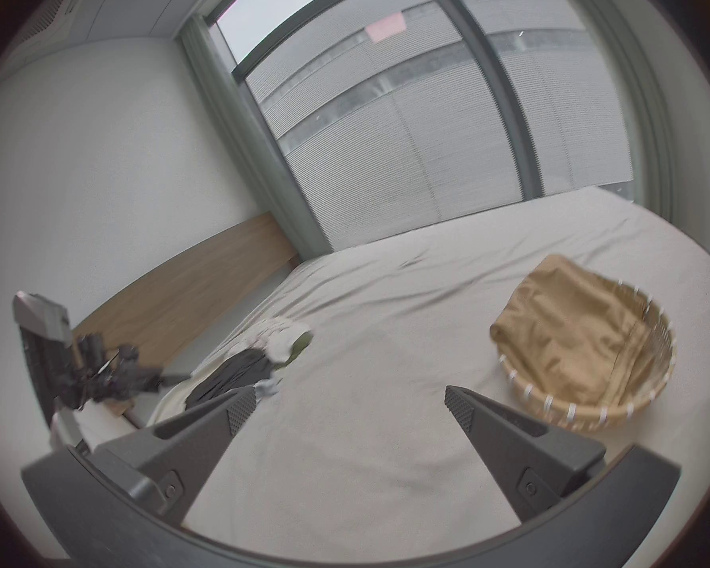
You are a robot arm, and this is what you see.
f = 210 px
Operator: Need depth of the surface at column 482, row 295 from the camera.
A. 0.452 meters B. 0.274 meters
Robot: A
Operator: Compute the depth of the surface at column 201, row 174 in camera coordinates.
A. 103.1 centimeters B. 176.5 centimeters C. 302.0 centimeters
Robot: A
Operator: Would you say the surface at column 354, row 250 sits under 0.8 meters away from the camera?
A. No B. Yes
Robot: A
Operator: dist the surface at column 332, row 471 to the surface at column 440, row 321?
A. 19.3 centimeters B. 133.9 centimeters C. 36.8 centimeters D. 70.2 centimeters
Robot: C
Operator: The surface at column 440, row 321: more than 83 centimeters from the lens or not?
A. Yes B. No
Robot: B
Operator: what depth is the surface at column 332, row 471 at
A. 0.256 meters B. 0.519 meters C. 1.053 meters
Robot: A
